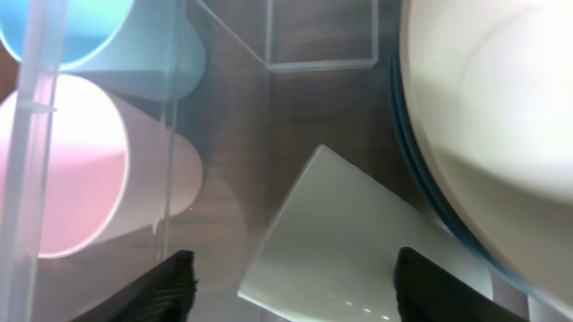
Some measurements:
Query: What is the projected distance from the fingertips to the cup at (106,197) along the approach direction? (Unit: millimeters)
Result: 29
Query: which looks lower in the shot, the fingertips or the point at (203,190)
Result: The fingertips
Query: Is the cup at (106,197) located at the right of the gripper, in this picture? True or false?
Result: False
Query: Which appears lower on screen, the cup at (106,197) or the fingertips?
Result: The fingertips
